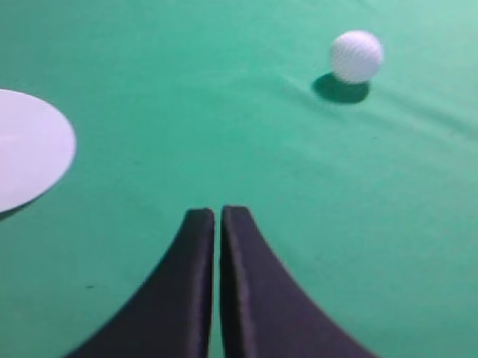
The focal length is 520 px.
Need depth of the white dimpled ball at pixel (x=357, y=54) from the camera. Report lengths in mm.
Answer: around 376 mm
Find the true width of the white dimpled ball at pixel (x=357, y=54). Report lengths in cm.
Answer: around 3.7 cm
